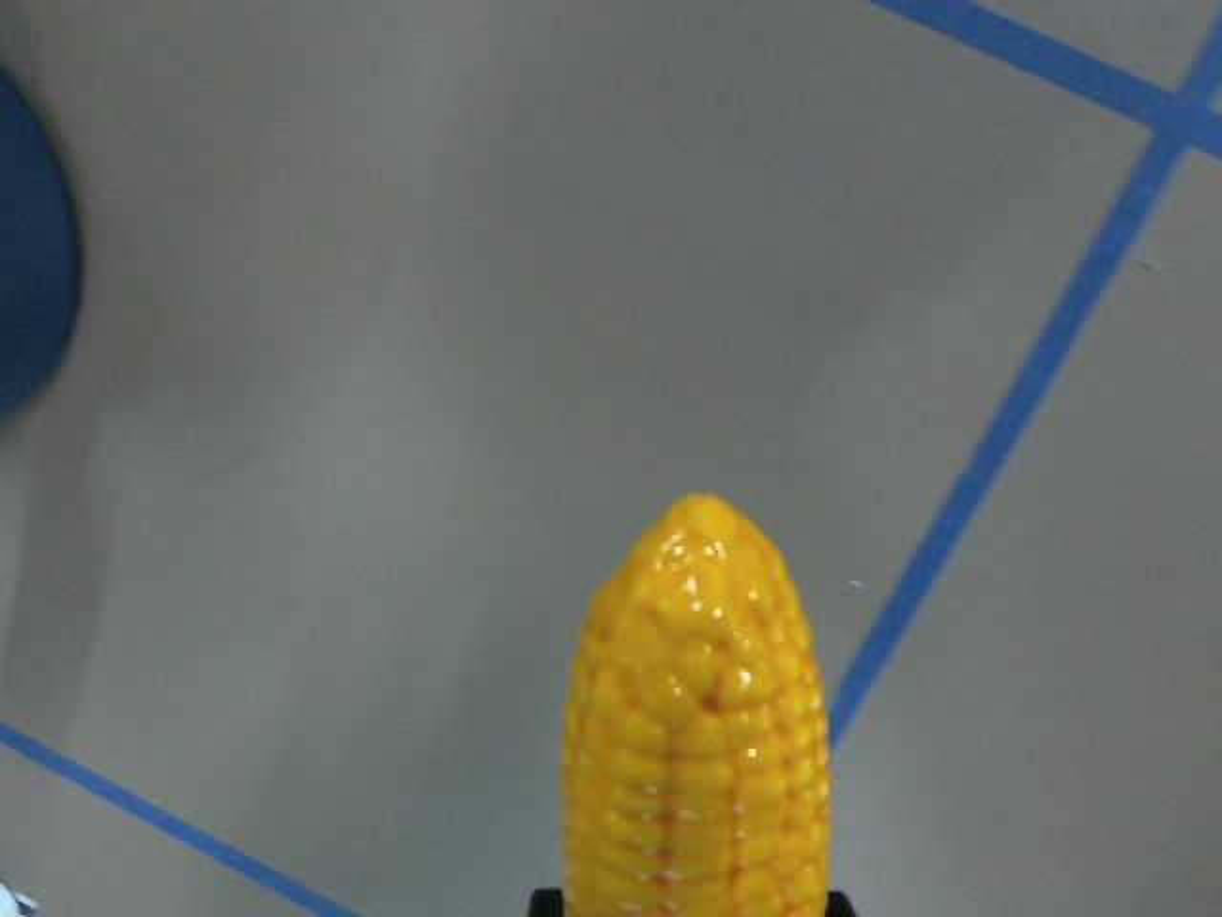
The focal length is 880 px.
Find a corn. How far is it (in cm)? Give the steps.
Location: (697, 778)
Endpoints: (568, 705), (823, 705)
Span in the image = 823 - 568 = 255 px
True span ≈ 4.3 cm
Depth = focal length × true span / span in the image = 880 × 4.3 / 255 = 14.8 cm
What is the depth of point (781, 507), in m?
0.293
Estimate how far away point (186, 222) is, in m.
0.306
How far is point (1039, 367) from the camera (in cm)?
26.7
